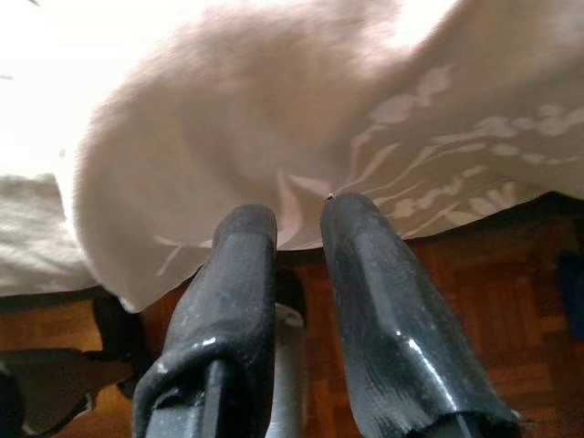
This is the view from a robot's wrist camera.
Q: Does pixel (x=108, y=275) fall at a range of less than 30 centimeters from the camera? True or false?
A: True.
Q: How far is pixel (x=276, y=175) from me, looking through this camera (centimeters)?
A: About 16.8 centimeters.
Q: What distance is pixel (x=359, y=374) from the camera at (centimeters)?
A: About 6.5 centimeters.
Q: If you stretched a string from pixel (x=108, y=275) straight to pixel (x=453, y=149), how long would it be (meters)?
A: About 0.201 meters.
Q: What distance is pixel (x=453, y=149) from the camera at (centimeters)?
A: About 19.4 centimeters.
